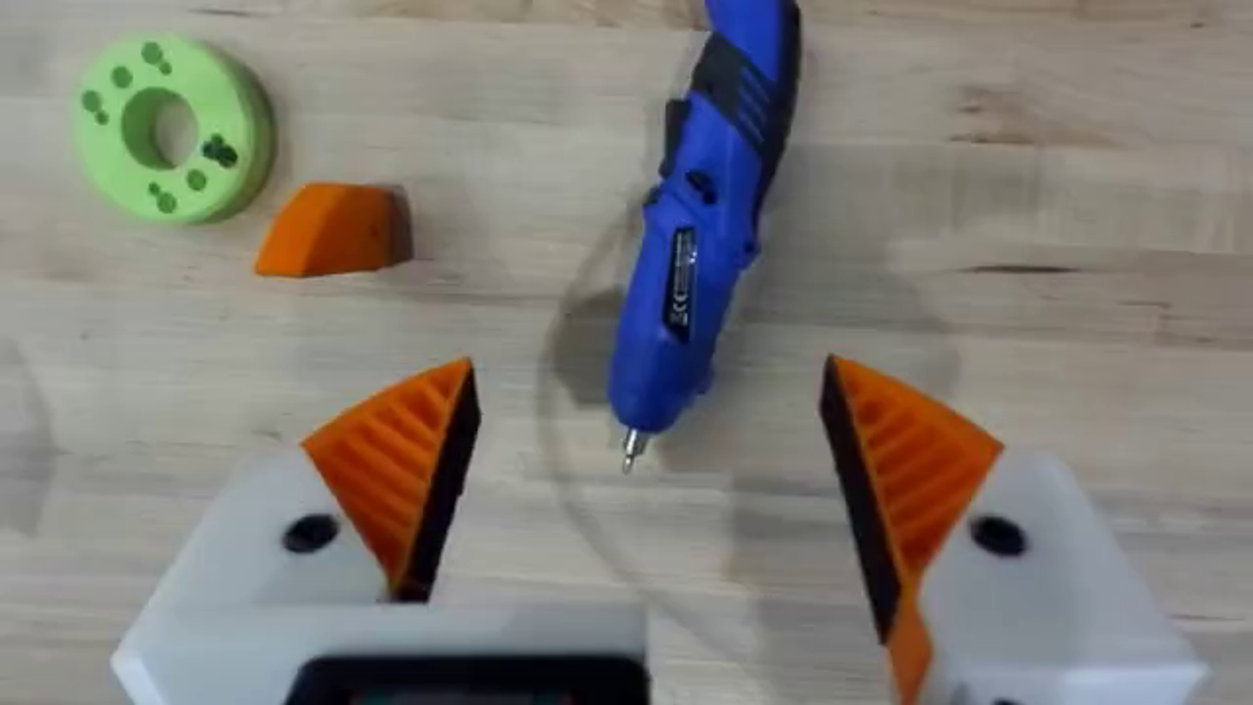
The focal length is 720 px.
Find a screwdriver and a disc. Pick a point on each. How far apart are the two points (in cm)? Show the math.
Screwdriver: pixel (697, 216), depth ≈ 31.0 cm
Disc: pixel (175, 130), depth ≈ 35.7 cm
Gap across the image ≈ 26.2 cm
Depth gap = 35.7 - 31.0 = 4.7 cm
Distance = sqrt(gap across the image^2 + depth gap^2) = sqrt(26.2^2 + 4.7^2) = 26.6 cm
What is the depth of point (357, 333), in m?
0.368
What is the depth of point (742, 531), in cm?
37.2
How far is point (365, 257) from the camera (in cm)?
32.3
